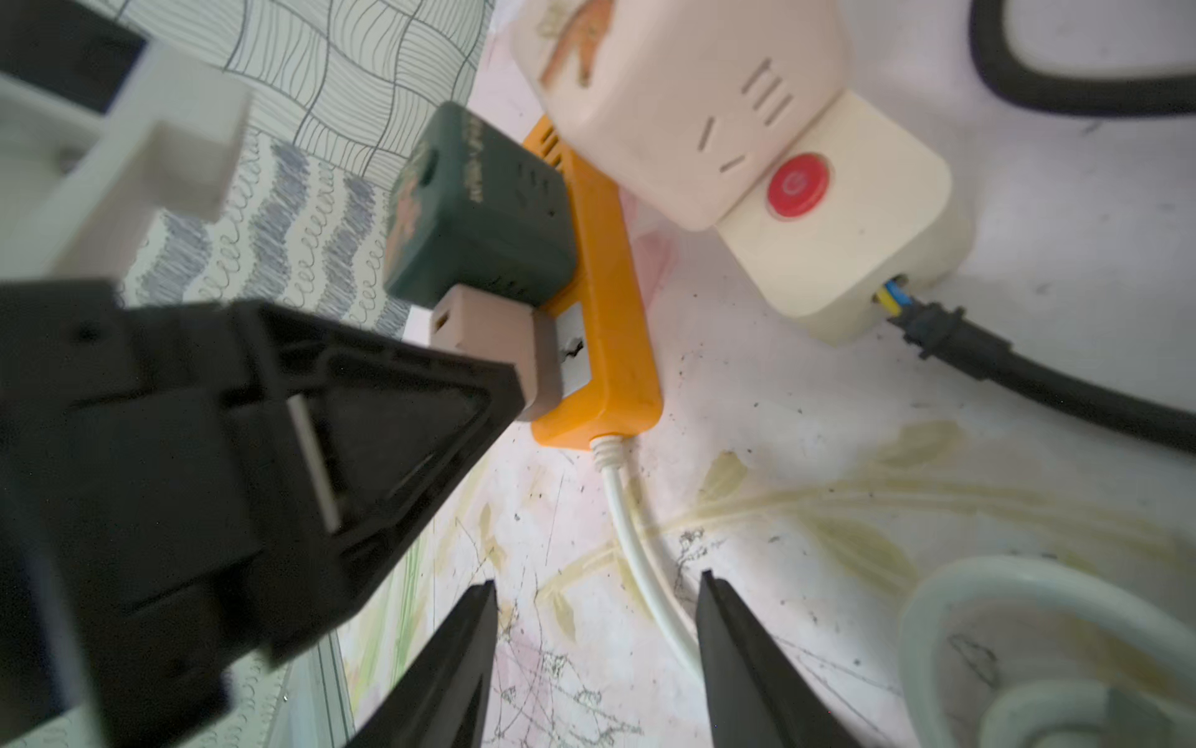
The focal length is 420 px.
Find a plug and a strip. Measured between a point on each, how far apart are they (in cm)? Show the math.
Plug: pixel (498, 331), depth ~ 15.6 cm
Strip: pixel (607, 323), depth ~ 16.1 cm
Offset across the image ~ 4.1 cm
Depth offset = 16.1 - 15.6 = 0.5 cm
Distance = sqrt(offset across the image**2 + depth offset**2) = sqrt(4.1**2 + 0.5**2) = 4.1 cm
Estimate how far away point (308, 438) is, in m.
0.085
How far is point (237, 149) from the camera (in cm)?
10.9
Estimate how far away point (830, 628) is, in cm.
11.5
